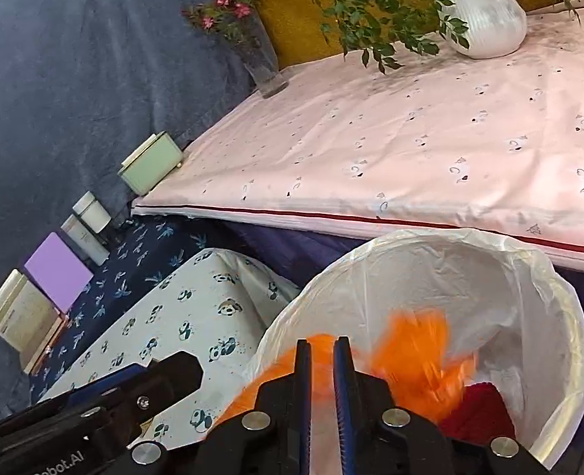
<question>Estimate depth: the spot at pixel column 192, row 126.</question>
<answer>1.18 m</answer>
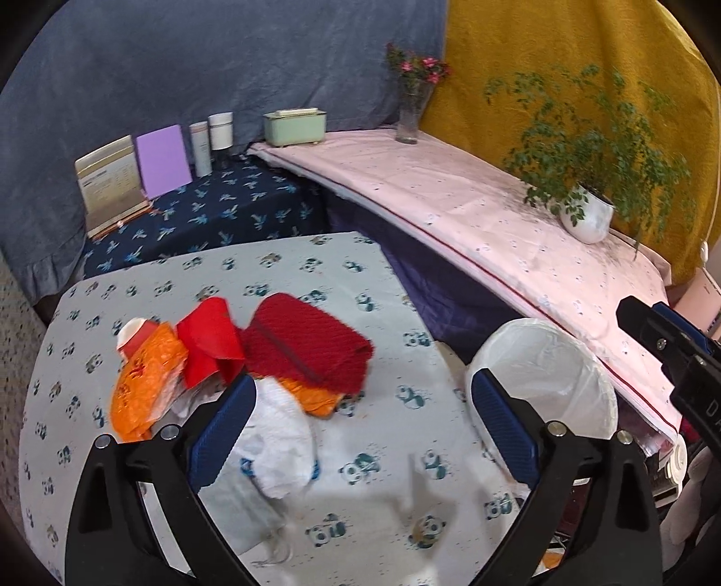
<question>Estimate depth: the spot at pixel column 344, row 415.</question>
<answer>0.26 m</answer>
